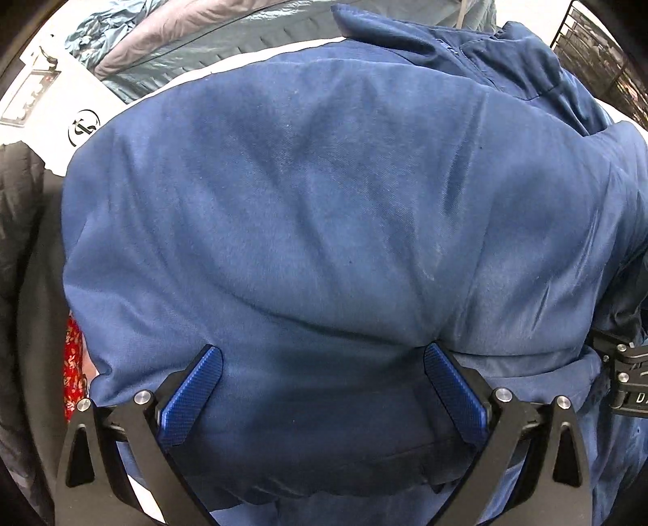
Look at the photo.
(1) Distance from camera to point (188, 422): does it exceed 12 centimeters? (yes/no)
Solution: no
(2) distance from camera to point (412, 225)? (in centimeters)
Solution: about 9.8 centimeters
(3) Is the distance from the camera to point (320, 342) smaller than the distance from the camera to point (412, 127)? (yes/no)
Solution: no
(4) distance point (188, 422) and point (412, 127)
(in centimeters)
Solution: about 14.8 centimeters
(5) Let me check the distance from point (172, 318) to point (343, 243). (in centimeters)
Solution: about 9.2 centimeters
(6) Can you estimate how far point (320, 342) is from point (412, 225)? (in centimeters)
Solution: about 6.5 centimeters
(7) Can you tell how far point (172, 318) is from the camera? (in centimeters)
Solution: about 10.8 centimeters
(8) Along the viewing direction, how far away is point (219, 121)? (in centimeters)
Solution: about 9.4 centimeters
